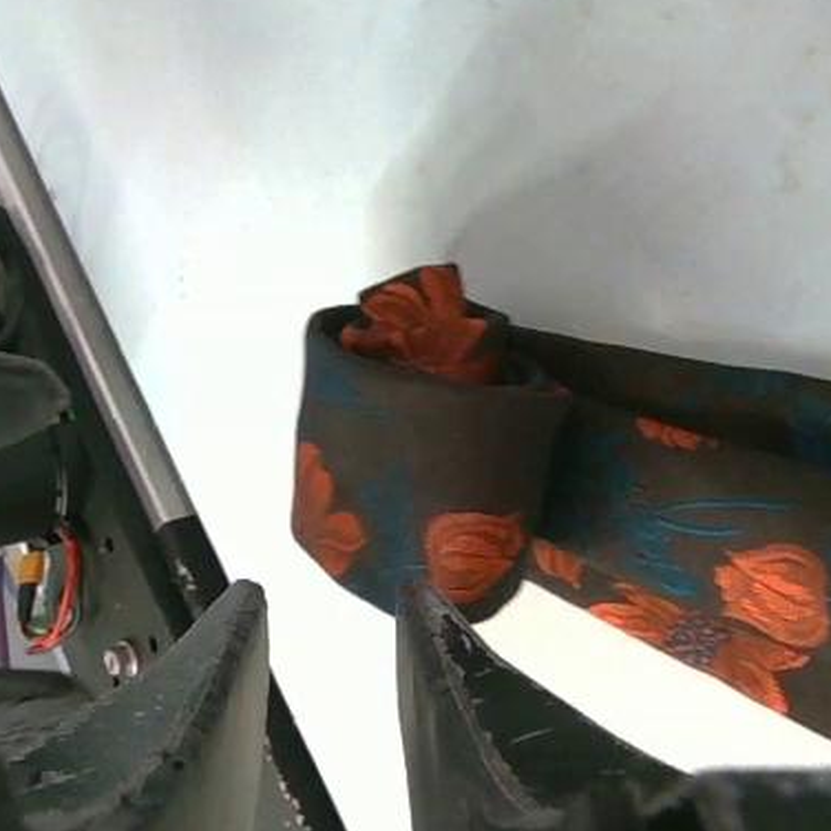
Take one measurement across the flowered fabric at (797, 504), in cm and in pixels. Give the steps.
True size ≈ 5.6 cm
Edges: (753, 697), (826, 383)
Size in pixels = √((826 − 753)² + (697 − 383)²) = 322 px
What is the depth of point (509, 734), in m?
0.084
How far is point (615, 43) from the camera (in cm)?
17.2
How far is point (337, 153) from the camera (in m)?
0.232
